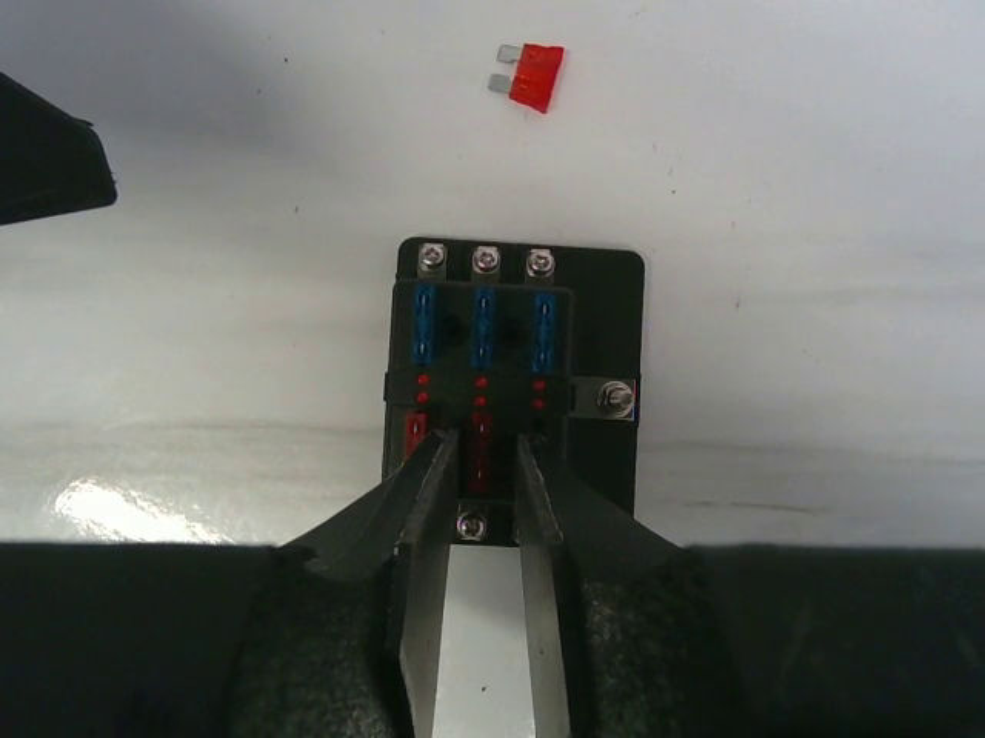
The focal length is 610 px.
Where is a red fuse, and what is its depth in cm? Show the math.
Position in the image: (539, 62)
Opposite edges: (517, 100), (534, 45)
Size in the image = √((534 − 517)² + (100 − 45)²) = 58 px
Real size ≈ 1.7 cm
Depth = focal length × real size / size in the image = 610 × 1.7 / 58 = 17.9 cm
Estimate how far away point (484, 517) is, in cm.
15.3
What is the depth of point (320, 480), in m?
0.171
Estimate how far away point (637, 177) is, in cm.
17.8
